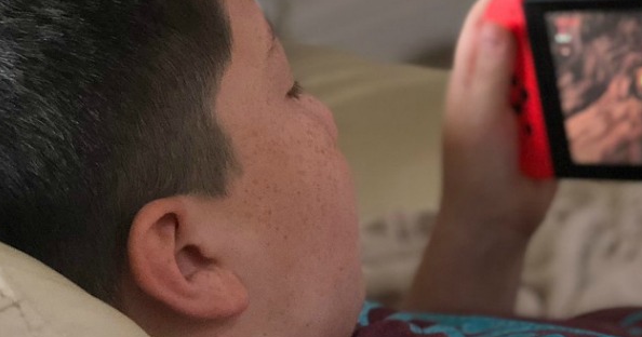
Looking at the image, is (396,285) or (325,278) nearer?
(325,278)

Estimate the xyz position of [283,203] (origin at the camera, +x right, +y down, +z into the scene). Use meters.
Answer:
(-0.02, 0.02, 0.60)

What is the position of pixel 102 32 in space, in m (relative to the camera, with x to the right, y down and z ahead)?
(-0.09, -0.06, 0.52)

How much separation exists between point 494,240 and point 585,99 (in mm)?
149

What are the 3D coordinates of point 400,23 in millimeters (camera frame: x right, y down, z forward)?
(192, -351, 2881)

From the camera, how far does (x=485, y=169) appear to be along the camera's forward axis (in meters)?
0.89

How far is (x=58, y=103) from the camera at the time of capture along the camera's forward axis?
1.68ft

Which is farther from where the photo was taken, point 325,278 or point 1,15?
point 325,278

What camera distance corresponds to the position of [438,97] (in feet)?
4.05

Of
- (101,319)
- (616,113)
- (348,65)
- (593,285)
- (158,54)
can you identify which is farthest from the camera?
(348,65)

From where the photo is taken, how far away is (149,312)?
0.56m

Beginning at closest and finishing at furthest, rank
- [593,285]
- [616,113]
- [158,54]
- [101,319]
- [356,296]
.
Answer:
1. [101,319]
2. [158,54]
3. [356,296]
4. [616,113]
5. [593,285]

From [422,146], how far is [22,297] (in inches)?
30.5

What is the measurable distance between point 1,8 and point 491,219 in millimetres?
482

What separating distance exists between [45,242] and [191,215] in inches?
2.6

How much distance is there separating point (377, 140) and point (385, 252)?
0.47 feet

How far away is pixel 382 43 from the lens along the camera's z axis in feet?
9.46

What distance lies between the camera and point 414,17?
2892 mm

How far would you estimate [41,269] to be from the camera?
451mm

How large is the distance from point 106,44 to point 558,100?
40 centimetres

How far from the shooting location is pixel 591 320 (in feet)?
2.75

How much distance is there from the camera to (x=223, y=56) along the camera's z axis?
57 centimetres

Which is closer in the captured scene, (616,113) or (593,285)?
(616,113)
